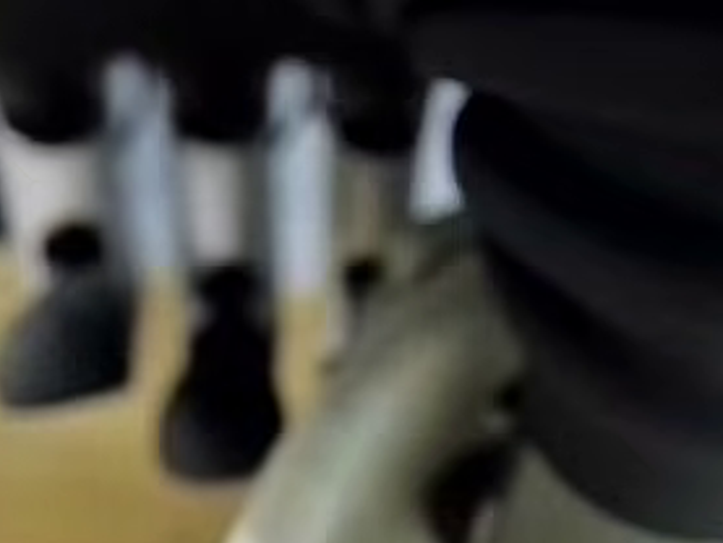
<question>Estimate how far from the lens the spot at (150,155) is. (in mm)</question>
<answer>128 mm</answer>
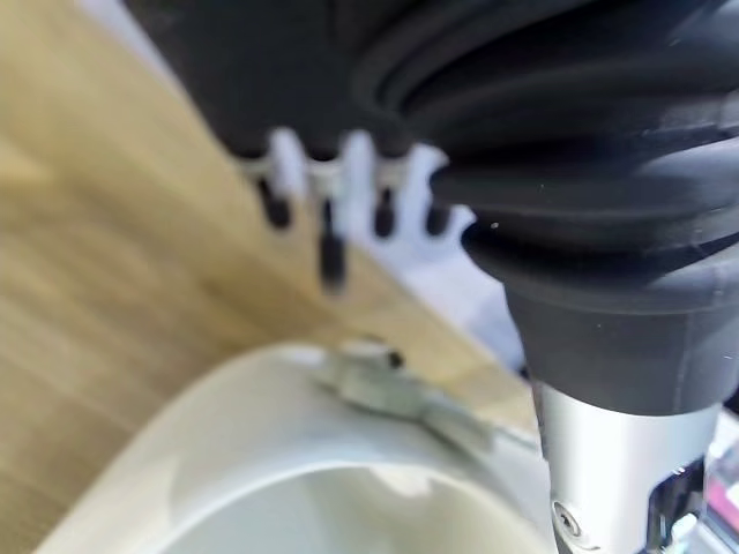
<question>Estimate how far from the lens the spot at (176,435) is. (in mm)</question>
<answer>191 mm</answer>
